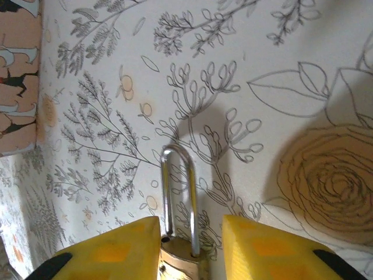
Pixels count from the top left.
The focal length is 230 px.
Input: How close are the fingertips to the padlock at (182,259), distance-wise, in centimetres?
Output: 3.0 cm
